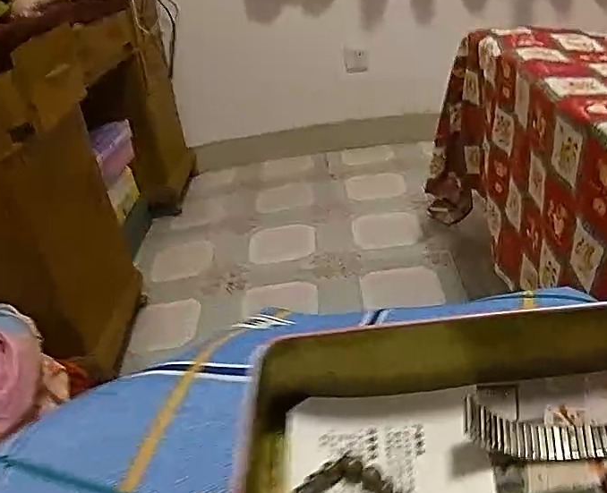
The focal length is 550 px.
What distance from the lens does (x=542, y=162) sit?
0.721m

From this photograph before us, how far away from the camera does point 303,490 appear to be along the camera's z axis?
7.53 inches

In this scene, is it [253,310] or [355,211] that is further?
[355,211]

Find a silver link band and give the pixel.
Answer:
[546,436]

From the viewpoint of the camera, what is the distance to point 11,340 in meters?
0.925

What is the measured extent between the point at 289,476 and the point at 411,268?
122.0 cm

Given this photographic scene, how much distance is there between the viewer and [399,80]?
2.000m

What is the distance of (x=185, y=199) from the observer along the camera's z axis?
6.475ft

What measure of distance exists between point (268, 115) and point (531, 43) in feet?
4.248

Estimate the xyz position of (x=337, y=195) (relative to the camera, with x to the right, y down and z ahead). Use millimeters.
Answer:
(106, -166, 1789)

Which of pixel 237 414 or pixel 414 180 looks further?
pixel 414 180

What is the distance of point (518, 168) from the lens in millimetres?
850

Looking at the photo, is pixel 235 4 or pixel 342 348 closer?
pixel 342 348

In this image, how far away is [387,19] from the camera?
187.7 cm

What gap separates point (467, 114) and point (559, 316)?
41.13 inches

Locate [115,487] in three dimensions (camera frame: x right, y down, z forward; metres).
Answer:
(-0.086, 0.100, 0.215)

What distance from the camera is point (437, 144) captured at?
51.26 inches

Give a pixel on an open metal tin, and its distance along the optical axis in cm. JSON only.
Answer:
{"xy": [465, 337], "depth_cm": 20.9}

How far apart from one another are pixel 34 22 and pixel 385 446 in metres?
1.046
